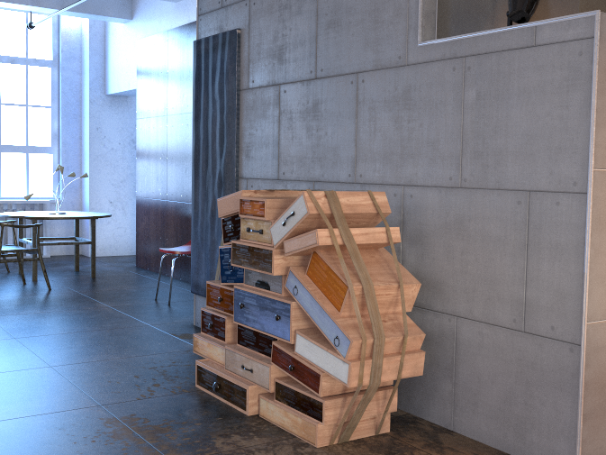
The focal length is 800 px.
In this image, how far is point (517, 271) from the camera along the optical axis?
3859 millimetres

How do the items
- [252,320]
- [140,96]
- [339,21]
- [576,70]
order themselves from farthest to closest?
[140,96], [339,21], [252,320], [576,70]

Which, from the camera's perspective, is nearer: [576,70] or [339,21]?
[576,70]

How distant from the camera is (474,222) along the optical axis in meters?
4.12

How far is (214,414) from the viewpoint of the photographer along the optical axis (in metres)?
4.65

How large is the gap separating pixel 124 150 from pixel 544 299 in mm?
10165

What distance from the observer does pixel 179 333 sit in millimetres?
6925

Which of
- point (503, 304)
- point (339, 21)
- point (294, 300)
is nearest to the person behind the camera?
point (503, 304)

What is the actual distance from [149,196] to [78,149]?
2.51 metres

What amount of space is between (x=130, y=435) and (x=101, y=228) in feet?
29.2

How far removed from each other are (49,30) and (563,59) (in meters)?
10.7

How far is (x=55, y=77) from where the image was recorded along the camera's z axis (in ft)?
42.2

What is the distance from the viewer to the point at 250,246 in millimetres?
4606

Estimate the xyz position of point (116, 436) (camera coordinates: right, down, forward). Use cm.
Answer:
(-96, 109, 428)

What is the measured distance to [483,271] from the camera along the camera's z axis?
13.3ft

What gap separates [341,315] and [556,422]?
1160mm

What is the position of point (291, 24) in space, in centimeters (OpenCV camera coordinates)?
(-8, -144, 573)

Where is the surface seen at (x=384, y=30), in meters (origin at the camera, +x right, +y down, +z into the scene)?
(0.49, -1.18, 4.77)

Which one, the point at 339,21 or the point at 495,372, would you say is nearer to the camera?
the point at 495,372

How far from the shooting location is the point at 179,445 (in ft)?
13.5

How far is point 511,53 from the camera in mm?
3867

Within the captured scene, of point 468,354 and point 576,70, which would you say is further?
point 468,354

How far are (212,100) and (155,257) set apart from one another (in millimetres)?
4593
